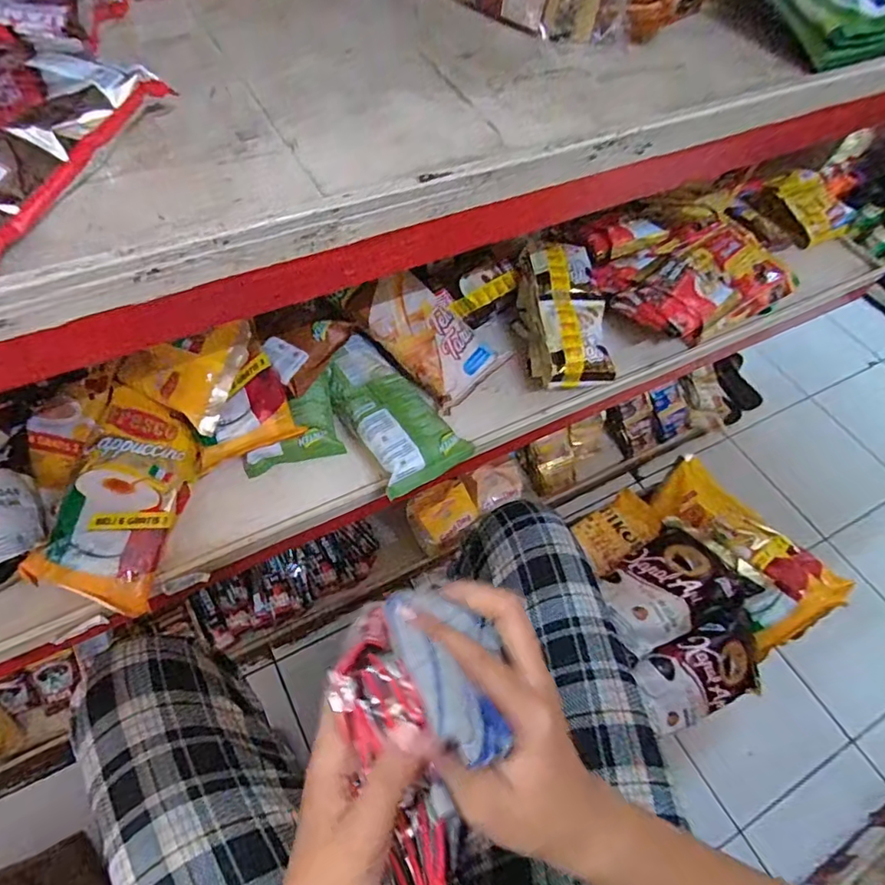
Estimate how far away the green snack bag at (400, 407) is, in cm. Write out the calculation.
Opposite edges: (348, 338), (435, 479)
True size: about 20.7 cm
Size in pixels = sqrt((435 - 348)^2 + (479 - 338)^2) = 166 px
Focal length: about 550 px
Depth = focal length * true size / size in pixels = 550 * 20.7 / 166 = 68.6 cm
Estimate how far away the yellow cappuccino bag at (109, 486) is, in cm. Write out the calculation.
Opposite edges: (169, 409), (73, 593)
True size: about 22.2 cm
Size in pixels = sqrt((169 - 73)^2 + (593 - 409)^2) = 208 px
Depth = focal length * true size / size in pixels = 550 * 22.2 / 208 = 58.7 cm
